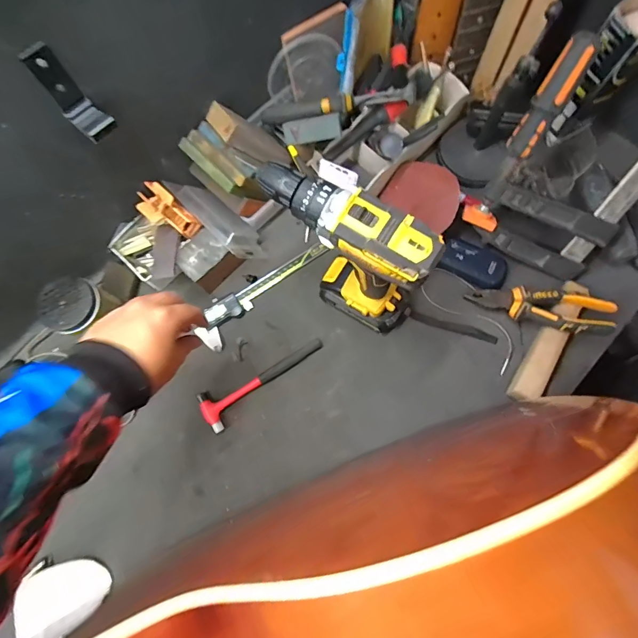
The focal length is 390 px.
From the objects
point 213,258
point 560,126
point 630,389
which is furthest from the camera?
point 630,389

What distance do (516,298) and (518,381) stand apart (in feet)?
0.350

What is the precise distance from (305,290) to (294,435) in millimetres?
196

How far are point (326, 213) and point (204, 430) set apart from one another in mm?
328

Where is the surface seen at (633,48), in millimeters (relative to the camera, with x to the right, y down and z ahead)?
(345, -297, 429)

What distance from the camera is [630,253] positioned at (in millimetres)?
524

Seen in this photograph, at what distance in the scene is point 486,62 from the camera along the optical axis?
56.6 centimetres

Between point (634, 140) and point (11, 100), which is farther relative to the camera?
point (634, 140)

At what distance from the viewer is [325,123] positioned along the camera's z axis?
0.486 m

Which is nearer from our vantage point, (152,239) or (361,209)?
(361,209)

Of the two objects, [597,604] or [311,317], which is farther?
[311,317]

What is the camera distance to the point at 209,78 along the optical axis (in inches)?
19.11

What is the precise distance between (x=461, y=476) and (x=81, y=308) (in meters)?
0.448

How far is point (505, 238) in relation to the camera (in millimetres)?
533

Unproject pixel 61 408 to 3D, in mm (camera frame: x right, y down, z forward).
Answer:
(-169, 59, 256)

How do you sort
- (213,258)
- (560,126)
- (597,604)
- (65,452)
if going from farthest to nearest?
1. (560,126)
2. (213,258)
3. (65,452)
4. (597,604)

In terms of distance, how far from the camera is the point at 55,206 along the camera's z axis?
433 millimetres

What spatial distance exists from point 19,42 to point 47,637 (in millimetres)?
595

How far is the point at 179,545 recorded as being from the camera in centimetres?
48.4

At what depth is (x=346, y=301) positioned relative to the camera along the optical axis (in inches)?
20.06

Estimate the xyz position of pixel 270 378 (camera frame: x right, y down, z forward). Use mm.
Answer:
(-66, 80, 528)

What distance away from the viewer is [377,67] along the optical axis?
1.875ft

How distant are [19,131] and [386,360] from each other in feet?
1.522
